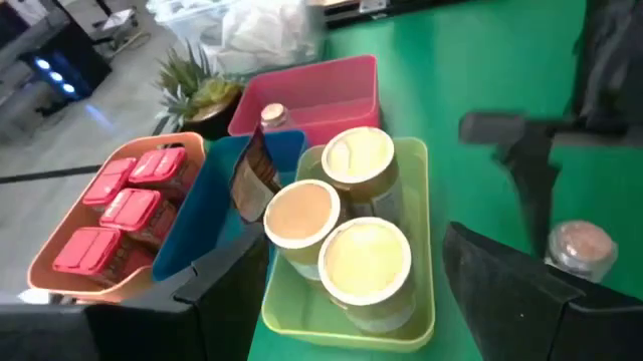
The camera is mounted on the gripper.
**Question:** Tell me the distance from the camera to the pink-lidded spice tin @ x=139, y=214. In inches, please. Return JSON.
**Answer:** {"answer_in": 14}

**Question:** From this photo, how wide is the pink-lidded spice tin @ x=139, y=214, in inches? Return JSON.
**Answer:** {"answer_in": 2}

**Question:** Work out which of the orange tray and the small jar @ x=581, y=250 is closer to the camera. Return JSON.
**Answer:** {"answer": "small jar"}

**Question:** Could you work out the distance between the pink-lidded spice tin @ x=139, y=214 and the orange tray @ x=65, y=284, in inches? Return JSON.
**Answer:** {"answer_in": 4}

